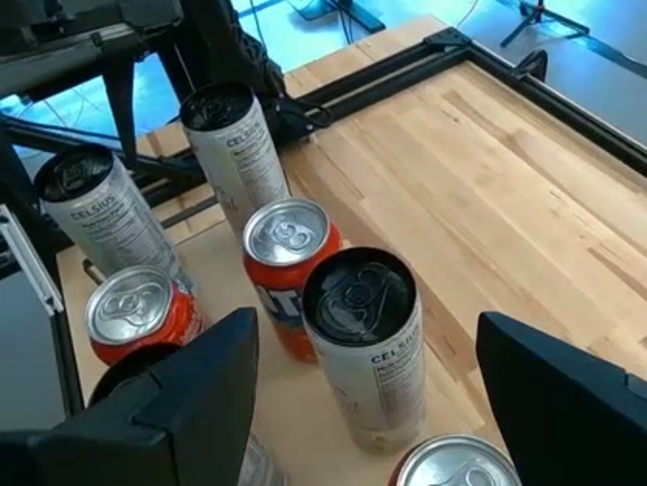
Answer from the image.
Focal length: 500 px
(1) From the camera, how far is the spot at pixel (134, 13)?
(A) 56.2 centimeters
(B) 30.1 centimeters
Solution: (B) 30.1 centimeters
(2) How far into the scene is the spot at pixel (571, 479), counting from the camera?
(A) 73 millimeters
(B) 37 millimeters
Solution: (A) 73 millimeters
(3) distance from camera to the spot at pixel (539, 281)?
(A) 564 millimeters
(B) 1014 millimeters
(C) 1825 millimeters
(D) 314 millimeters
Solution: (A) 564 millimeters
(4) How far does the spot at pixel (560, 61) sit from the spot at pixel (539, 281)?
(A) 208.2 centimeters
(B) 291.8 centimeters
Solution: (A) 208.2 centimeters
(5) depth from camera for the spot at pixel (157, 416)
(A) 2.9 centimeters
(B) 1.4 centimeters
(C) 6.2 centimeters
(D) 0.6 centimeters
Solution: (C) 6.2 centimeters
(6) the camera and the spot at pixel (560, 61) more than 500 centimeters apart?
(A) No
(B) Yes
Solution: (A) No
